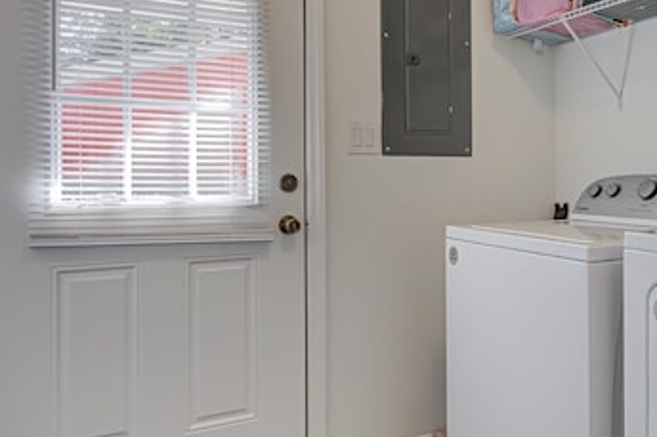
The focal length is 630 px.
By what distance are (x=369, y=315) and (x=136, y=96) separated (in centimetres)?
104

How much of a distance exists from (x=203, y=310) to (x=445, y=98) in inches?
43.7

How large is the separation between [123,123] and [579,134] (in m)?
1.62

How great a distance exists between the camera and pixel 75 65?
191 centimetres

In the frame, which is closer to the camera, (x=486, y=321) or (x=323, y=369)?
(x=486, y=321)

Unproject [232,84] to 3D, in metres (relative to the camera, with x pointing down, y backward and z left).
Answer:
(-0.42, -2.06, 0.29)

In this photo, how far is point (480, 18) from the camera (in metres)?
2.35

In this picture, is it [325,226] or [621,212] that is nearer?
[621,212]

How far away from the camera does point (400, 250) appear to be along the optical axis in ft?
7.54

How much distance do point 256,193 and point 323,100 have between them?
380 mm

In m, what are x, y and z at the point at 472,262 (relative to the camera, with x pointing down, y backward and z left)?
(0.13, -1.79, -0.42)

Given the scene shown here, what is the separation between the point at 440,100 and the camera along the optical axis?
230 cm

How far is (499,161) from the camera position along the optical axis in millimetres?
2400

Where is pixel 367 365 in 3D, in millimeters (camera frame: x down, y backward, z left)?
(515, -2293, -148)

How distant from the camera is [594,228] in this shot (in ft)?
5.83

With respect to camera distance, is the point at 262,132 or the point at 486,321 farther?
the point at 262,132

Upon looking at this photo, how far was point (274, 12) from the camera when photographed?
2086 millimetres

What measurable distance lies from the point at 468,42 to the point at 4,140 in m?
1.53

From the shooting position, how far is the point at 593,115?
2277mm

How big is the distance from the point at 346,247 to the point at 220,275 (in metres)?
0.42

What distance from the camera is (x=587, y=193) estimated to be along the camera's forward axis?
6.58 ft
